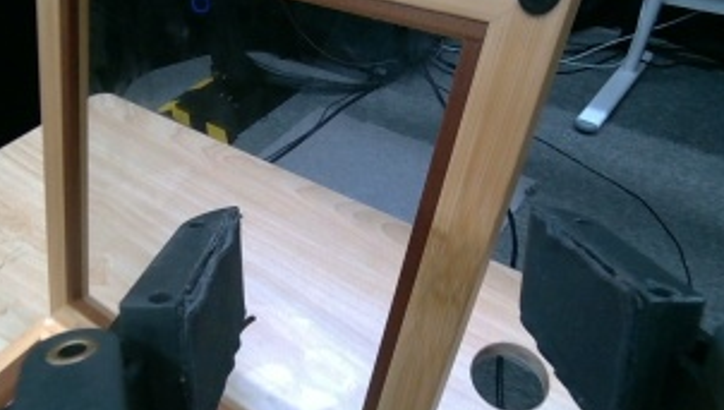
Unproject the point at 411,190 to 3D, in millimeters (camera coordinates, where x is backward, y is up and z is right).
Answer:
(-173, 5, 16)

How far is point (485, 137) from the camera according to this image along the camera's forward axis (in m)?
0.14

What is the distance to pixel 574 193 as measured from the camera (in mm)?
1382

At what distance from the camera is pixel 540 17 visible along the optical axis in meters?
0.13

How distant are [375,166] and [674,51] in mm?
2007

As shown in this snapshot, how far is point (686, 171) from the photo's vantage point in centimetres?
142.5

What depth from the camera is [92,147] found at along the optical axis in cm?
25.1

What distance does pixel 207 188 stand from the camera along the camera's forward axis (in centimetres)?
21.9

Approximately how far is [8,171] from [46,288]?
0.594 ft

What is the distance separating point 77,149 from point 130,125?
4.3 centimetres

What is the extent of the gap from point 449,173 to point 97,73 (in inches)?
6.96

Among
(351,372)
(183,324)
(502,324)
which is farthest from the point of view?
(502,324)

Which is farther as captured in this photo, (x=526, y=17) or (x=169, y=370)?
(x=526, y=17)

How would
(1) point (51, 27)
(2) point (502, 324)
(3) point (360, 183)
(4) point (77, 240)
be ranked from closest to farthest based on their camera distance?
(3) point (360, 183) < (1) point (51, 27) < (4) point (77, 240) < (2) point (502, 324)

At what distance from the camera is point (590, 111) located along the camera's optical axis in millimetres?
1559

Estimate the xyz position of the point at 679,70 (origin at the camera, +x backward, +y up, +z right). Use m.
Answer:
(-1.762, 0.444, 1.049)

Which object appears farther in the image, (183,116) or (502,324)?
(502,324)

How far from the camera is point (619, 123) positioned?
5.173 ft

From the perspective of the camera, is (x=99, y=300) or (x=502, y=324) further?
(x=502, y=324)

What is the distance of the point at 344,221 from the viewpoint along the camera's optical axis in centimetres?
18.8

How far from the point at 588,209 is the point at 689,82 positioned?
0.74m

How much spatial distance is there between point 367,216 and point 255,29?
78 millimetres

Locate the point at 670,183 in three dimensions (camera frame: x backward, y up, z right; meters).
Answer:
(-1.393, 0.056, 0.804)
